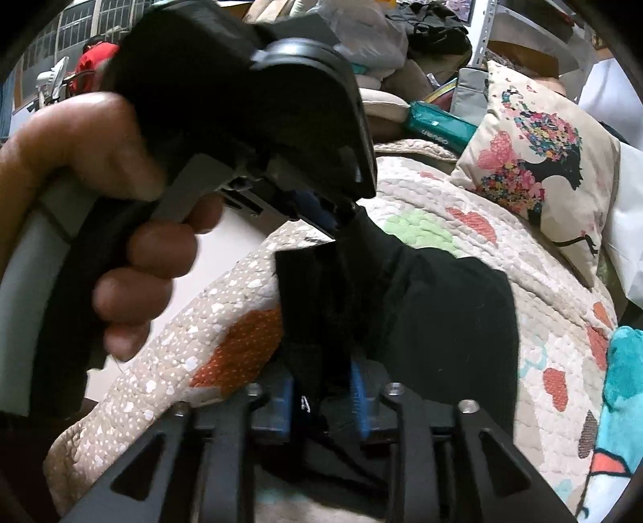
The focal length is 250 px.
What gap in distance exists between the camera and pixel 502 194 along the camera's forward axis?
32.6cm

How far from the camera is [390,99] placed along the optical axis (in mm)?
400

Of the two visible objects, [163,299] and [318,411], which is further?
[318,411]

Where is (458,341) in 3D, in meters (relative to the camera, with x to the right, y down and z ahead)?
(0.076, 0.035, 0.115)

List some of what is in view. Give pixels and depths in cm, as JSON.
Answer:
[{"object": "quilt", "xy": [461, 241], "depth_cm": 27.2}, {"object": "pants", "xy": [442, 314], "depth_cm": 12.4}]

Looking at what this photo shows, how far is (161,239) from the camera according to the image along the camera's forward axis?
0.203 ft

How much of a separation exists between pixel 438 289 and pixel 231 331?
148mm

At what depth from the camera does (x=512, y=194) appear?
1.021 feet

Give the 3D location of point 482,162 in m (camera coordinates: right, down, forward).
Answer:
(0.290, -0.201, 0.329)

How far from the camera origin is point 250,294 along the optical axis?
0.207 m

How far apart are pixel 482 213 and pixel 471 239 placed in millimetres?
96

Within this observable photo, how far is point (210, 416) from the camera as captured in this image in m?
0.063

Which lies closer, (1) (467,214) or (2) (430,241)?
(2) (430,241)

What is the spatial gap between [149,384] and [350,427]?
0.154 m

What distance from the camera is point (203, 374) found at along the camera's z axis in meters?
0.150

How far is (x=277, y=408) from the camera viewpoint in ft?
0.236

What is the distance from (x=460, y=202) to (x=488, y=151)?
5.05 inches

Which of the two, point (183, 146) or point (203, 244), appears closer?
point (183, 146)
